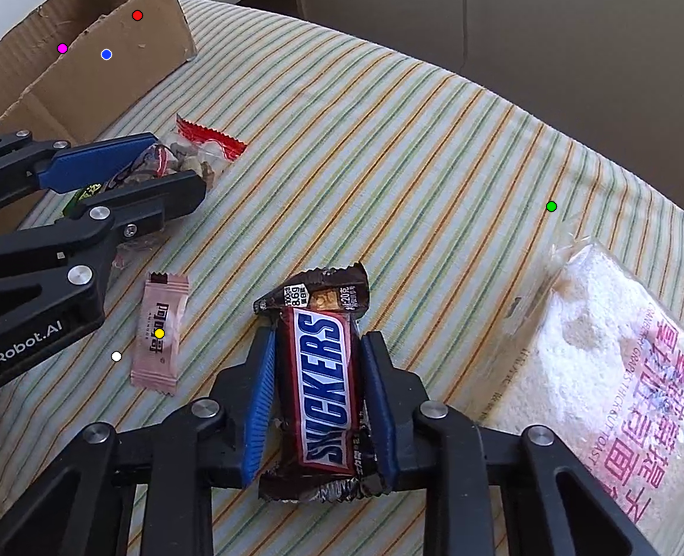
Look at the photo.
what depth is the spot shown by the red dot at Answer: 5.2 inches
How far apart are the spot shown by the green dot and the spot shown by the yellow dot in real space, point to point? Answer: 6.9 inches
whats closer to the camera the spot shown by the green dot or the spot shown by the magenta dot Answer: the spot shown by the green dot
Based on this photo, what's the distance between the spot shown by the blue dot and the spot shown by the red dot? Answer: 1.1 inches
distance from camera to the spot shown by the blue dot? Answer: 5.2 inches
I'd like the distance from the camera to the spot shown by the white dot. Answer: 5.1 inches
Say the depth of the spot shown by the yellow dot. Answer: 5.0 inches
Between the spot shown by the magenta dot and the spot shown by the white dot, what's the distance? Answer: 11.4 inches
